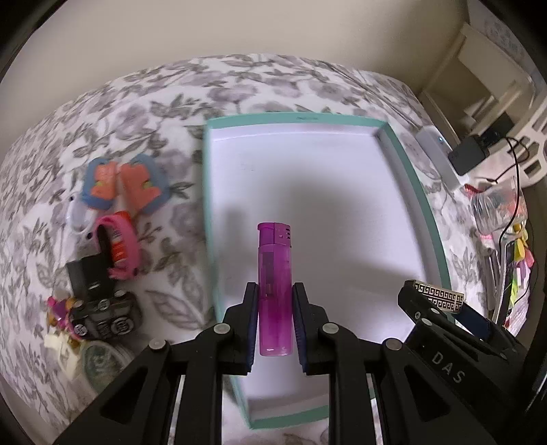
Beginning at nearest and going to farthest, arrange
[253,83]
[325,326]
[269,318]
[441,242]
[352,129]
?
[325,326], [269,318], [441,242], [352,129], [253,83]

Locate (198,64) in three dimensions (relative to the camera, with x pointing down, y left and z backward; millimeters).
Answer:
(-311, 136, -272)

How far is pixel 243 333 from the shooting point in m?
0.077

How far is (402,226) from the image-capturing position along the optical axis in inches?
8.21

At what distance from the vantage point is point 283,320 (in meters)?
0.110

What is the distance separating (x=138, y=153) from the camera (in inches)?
7.44

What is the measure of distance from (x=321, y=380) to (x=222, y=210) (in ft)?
0.605

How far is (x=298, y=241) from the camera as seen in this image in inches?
7.53

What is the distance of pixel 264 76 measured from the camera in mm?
268

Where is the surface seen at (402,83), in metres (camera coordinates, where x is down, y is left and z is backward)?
(-0.358, -0.308, -0.328)

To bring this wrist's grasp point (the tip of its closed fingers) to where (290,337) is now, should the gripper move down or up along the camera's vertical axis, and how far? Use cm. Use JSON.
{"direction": "down", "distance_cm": 2.4}

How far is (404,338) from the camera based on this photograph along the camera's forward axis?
6.73 inches

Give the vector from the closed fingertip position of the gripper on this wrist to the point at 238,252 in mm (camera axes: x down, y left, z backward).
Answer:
(-20, 30, -53)

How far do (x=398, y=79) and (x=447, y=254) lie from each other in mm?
416

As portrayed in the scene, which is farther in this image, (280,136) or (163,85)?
(163,85)

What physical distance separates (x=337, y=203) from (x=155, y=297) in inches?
7.88

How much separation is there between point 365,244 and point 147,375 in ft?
0.667

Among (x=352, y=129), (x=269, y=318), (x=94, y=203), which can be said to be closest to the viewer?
(x=269, y=318)

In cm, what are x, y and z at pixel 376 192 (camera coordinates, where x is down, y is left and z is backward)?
(-4.9, -11.9, -21.8)

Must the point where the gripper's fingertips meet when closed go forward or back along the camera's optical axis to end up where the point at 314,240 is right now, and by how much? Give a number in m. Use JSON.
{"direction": "forward", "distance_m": 0.062}

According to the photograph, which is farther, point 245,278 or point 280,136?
point 280,136

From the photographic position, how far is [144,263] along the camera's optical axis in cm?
17.3

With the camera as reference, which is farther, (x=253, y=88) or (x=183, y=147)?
(x=253, y=88)

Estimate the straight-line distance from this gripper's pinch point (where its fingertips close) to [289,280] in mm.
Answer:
17

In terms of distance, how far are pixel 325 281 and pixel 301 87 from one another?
0.935ft

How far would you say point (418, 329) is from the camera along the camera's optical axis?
81mm

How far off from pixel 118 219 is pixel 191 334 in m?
0.121
